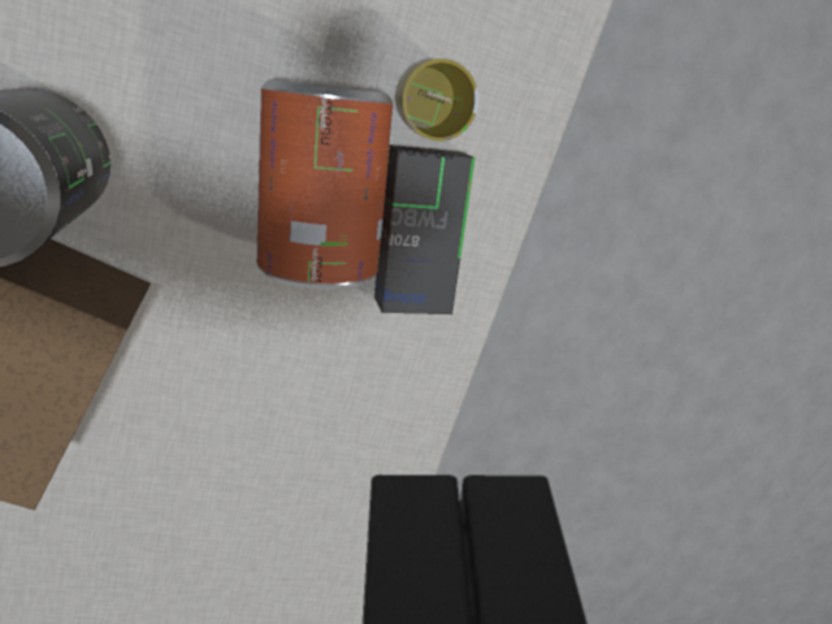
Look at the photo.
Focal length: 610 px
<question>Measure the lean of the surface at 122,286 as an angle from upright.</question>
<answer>around 0 degrees</answer>
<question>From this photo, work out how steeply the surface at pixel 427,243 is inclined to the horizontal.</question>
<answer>around 0 degrees</answer>
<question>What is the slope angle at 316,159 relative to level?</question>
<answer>around 12 degrees</answer>
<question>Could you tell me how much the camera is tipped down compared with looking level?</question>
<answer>around 65 degrees</answer>
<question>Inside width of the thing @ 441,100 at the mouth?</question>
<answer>around 0.04 metres</answer>
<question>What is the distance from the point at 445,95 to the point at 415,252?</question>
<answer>around 0.10 metres</answer>
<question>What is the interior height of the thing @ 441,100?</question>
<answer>around 0.04 metres</answer>
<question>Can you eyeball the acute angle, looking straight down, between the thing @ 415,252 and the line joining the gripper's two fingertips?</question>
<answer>around 85 degrees</answer>
